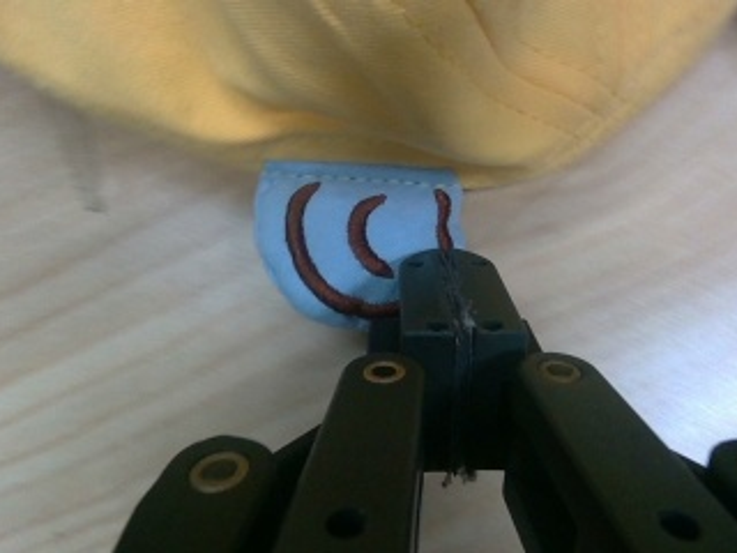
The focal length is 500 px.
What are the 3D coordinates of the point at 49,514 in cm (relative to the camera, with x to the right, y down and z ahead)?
(-7.7, 5.8, 12.5)

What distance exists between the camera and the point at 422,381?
0.07 meters

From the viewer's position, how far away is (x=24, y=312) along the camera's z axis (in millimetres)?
133

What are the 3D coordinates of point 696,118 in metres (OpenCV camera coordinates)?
(0.083, -0.040, 0.122)

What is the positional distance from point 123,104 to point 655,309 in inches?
5.10

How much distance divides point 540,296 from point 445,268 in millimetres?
38

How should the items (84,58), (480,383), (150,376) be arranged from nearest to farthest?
(480,383), (84,58), (150,376)

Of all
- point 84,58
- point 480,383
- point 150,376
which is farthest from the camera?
point 150,376

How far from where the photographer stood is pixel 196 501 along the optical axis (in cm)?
5.4

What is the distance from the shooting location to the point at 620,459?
55 mm

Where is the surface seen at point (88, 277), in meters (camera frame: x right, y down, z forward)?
(-0.071, 0.000, 0.132)

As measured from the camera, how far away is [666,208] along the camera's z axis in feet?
0.39

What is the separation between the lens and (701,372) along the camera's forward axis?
11.2cm

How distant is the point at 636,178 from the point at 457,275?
0.06 metres

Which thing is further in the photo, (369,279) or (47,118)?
(47,118)

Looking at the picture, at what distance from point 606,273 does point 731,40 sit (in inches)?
2.76

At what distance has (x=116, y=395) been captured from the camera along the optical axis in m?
0.13

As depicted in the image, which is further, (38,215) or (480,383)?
(38,215)

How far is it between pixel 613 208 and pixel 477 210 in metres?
0.03

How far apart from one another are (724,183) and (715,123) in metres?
0.02

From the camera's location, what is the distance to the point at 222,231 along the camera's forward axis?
0.423 feet

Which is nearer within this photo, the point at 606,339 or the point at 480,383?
the point at 480,383

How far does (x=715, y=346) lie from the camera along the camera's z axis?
0.11 m
